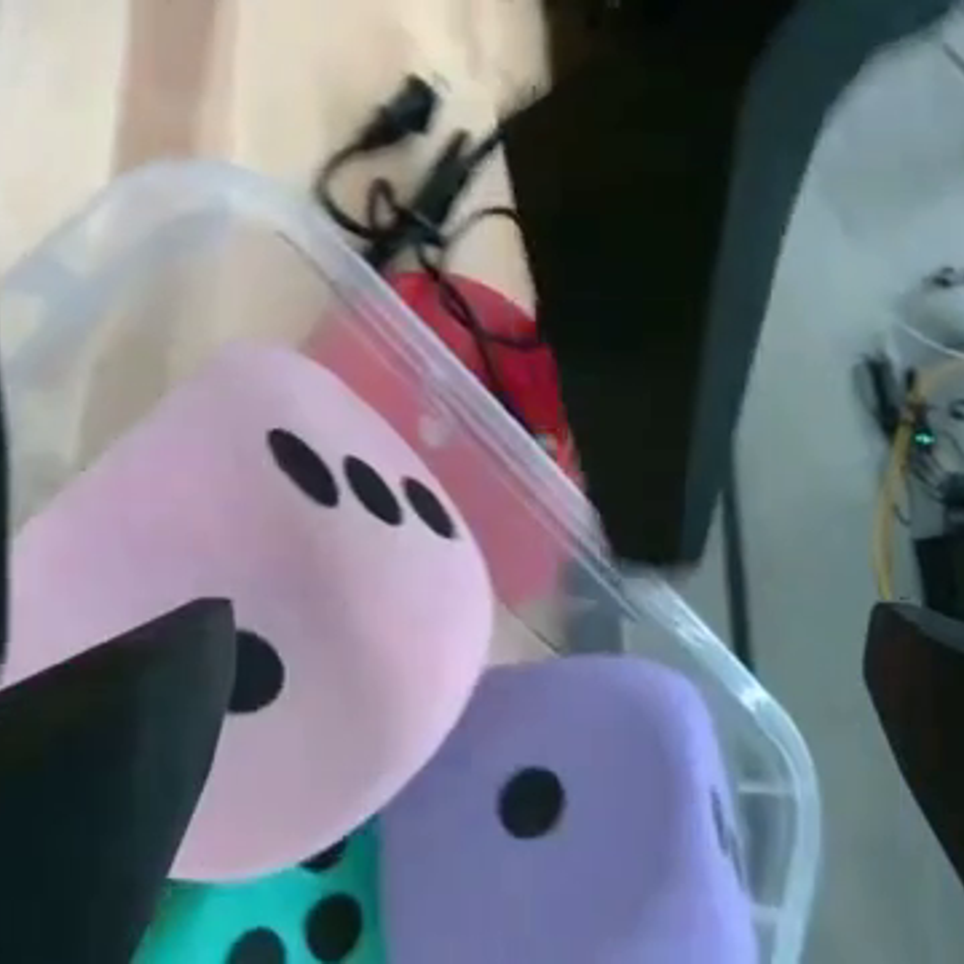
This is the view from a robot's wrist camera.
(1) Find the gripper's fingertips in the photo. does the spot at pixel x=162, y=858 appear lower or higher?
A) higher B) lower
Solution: B
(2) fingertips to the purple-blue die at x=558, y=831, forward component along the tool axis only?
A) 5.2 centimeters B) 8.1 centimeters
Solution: A
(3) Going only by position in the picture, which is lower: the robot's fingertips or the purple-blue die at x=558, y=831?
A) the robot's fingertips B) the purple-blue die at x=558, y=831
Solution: B
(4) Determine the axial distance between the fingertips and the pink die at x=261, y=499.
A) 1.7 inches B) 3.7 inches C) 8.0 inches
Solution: A
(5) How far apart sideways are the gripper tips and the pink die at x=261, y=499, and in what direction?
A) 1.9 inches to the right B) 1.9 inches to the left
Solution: B
